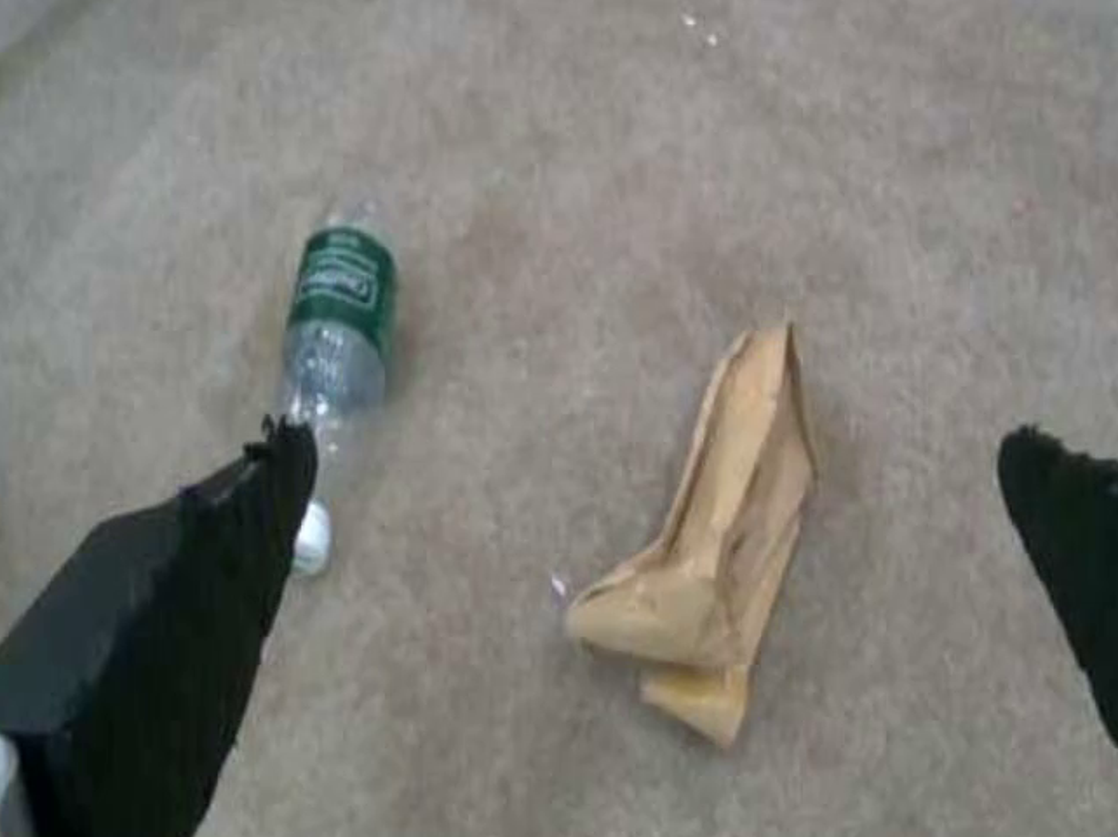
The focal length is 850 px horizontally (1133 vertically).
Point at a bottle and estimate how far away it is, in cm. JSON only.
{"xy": [335, 354], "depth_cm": 45.8}
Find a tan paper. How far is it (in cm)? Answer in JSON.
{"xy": [683, 606], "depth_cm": 33.9}
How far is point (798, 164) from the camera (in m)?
0.585
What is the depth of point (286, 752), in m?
0.399
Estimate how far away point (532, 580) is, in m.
0.438
